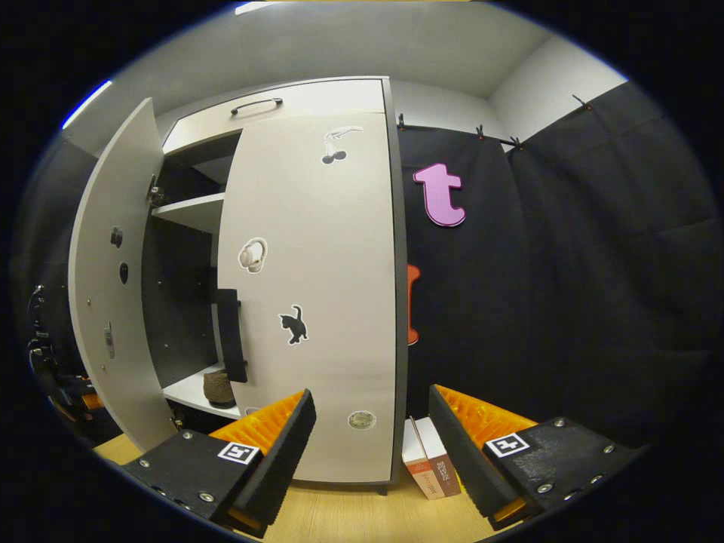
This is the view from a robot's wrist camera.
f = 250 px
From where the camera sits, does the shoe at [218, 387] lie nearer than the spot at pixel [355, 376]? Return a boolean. False
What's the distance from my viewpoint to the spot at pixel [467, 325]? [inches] The range from the camera to the spot at pixel [467, 325] is 34.7 inches.
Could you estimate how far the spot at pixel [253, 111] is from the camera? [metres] The range from the camera to the spot at pixel [253, 111] is 0.406 metres.
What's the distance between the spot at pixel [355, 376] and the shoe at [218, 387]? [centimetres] The spot at pixel [355, 376] and the shoe at [218, 387] sit about 34.3 centimetres from each other.
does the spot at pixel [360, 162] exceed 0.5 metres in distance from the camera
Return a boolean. False
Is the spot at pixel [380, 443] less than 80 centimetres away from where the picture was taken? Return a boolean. True
